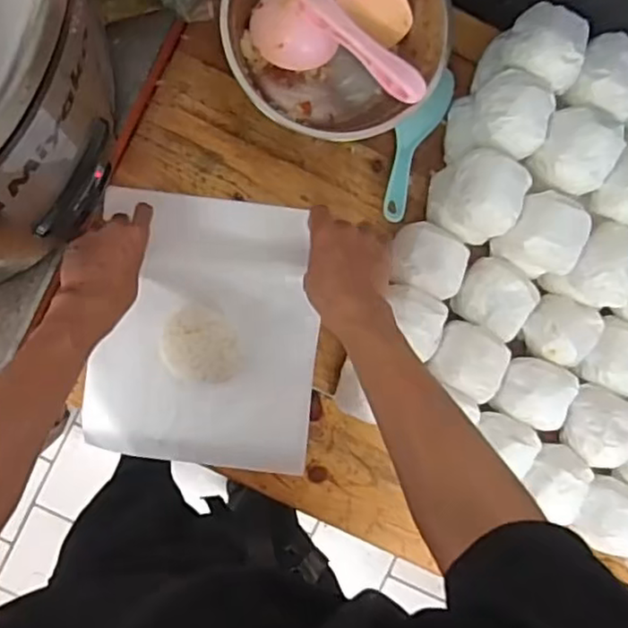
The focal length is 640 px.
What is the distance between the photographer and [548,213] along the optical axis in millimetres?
704

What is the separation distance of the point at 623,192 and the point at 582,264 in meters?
0.08

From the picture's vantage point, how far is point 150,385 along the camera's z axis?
2.281ft

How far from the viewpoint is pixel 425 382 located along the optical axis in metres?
0.52

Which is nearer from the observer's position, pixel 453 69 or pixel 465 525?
pixel 465 525

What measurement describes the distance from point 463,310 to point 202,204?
1.014 feet

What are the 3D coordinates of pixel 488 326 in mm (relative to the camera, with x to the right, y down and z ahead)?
(183, 13, 744)

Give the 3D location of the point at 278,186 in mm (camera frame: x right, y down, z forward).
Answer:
(-44, -141, 717)

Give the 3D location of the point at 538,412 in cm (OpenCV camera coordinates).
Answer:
(23.6, 10.7, 74.9)

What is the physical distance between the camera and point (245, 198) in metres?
0.71

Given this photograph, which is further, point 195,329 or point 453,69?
point 453,69

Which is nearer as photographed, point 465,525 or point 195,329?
point 465,525

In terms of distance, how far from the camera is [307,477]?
0.73 metres

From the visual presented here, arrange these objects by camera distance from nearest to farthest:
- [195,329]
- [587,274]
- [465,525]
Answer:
1. [465,525]
2. [195,329]
3. [587,274]

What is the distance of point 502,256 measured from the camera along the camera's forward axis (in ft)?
2.44

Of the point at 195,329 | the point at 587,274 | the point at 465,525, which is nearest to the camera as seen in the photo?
the point at 465,525

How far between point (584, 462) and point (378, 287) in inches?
13.32

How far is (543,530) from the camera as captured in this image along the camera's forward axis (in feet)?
1.40

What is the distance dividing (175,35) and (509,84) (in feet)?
1.15

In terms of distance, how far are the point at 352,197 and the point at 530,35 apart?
231 millimetres

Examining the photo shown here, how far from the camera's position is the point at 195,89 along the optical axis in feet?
2.31

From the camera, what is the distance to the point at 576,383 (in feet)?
2.49

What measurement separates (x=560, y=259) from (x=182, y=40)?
0.46 m
